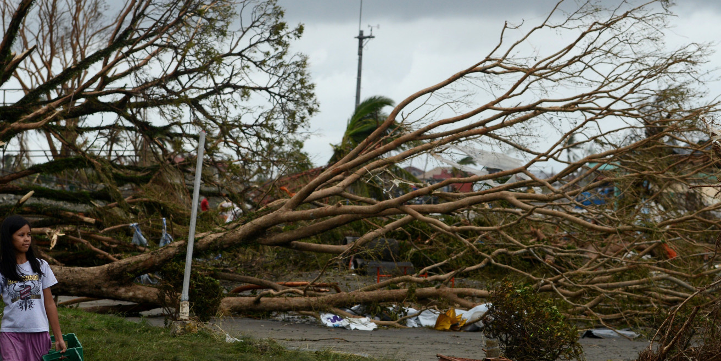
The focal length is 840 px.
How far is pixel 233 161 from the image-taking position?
635 inches

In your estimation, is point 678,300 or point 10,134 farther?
point 10,134

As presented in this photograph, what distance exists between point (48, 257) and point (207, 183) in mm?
3321

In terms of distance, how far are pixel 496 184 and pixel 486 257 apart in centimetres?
133

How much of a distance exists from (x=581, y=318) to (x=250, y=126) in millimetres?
7287

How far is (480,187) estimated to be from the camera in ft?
44.4

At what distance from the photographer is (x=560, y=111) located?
12.3 metres

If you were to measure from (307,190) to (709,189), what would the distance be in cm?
655

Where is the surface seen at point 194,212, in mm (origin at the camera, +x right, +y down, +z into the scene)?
(-2125, 414, 10624)

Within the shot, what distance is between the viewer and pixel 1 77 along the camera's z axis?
13.6 metres

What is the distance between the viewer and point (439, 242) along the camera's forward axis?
14170mm

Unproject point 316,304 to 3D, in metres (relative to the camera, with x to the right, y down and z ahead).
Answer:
(-0.71, 1.99, 13.43)

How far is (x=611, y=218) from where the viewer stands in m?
12.0

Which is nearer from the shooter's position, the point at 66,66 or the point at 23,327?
the point at 23,327

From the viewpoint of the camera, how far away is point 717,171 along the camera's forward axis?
33.4ft

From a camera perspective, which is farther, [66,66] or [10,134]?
[66,66]

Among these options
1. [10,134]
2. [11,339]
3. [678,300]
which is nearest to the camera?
[11,339]

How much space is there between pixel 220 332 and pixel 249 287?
351cm

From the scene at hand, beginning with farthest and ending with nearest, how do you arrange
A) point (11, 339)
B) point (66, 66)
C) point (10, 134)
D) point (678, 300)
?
point (66, 66), point (10, 134), point (678, 300), point (11, 339)

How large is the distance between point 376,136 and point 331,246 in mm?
1983

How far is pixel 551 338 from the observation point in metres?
7.80

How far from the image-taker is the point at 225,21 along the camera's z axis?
16425mm

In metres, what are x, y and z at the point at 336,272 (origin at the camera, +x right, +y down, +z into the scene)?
(-0.44, 1.68, 15.23)
